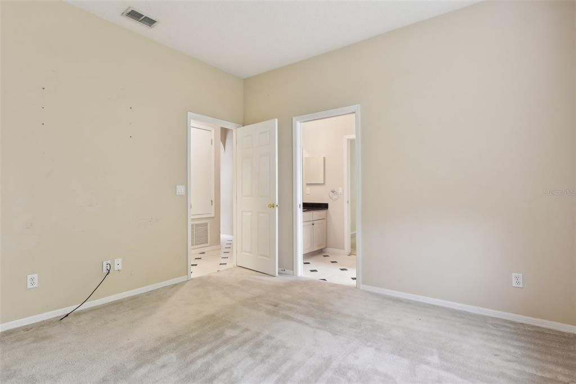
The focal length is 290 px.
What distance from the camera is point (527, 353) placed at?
6.55 feet

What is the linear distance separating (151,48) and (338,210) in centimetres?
388

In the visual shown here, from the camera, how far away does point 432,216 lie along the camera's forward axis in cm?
292

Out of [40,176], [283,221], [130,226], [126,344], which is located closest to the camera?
[126,344]

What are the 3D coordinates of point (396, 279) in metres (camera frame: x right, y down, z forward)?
(1.17, 0.95, 3.13)

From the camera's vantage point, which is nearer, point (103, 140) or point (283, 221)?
point (103, 140)

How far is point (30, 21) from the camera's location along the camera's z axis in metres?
2.49

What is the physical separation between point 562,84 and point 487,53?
24.9 inches

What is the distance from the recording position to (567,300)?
2.32 meters

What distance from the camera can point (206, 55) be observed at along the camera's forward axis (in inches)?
147

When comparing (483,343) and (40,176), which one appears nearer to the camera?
(483,343)

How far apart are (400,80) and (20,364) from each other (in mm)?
3934

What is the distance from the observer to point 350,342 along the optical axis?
2.15m

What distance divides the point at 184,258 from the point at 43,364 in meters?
1.85

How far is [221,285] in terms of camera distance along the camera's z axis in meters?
3.49

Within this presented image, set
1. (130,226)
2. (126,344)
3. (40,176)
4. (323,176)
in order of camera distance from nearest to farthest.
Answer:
1. (126,344)
2. (40,176)
3. (130,226)
4. (323,176)

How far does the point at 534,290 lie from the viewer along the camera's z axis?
8.04ft

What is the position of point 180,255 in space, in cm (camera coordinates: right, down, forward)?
(-135, 80, 365)

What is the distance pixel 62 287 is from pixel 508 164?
164 inches

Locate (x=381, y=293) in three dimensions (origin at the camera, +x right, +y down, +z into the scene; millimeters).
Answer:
(1036, 1120, 3213)

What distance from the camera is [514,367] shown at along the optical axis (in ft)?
6.03

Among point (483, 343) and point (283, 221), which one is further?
point (283, 221)

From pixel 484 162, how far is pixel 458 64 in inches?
38.2
